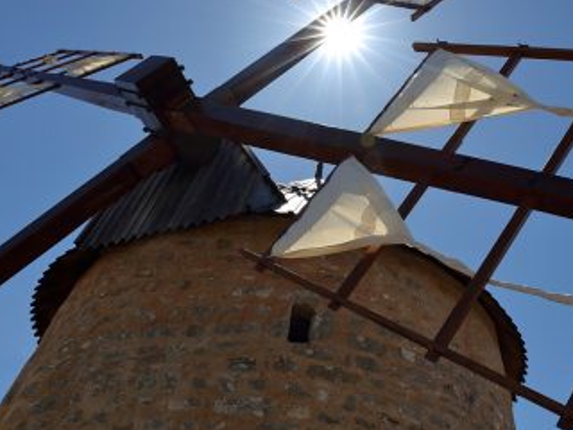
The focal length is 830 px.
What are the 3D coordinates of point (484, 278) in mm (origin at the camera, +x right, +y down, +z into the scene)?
(1041, 336, 4277)

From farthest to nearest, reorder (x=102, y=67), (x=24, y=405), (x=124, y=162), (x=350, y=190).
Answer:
1. (x=102, y=67)
2. (x=124, y=162)
3. (x=24, y=405)
4. (x=350, y=190)

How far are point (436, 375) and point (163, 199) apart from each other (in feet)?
8.52

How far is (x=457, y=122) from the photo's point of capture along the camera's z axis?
5163 mm

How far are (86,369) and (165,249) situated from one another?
1.05 m

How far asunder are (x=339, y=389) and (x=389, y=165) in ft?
4.82

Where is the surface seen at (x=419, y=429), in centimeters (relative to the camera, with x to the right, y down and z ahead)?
(86, 138, 529)

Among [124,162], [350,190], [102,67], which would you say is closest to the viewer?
[350,190]

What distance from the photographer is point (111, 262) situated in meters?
6.55

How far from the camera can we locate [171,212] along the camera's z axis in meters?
6.49

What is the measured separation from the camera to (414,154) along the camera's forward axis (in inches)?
207

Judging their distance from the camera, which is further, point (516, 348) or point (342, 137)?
point (516, 348)

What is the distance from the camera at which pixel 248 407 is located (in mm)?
5063

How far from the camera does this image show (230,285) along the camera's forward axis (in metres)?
5.78

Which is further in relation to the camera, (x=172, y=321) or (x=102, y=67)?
(x=102, y=67)

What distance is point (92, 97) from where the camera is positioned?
821cm

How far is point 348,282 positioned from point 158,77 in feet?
10.5

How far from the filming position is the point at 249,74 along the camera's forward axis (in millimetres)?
7632

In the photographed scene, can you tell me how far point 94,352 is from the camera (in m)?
5.79

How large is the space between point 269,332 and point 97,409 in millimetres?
1159

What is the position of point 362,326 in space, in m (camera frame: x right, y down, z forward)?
(0.52, 0.76, 5.58)

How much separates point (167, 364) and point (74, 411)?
0.65m

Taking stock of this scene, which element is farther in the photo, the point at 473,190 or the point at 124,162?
the point at 124,162
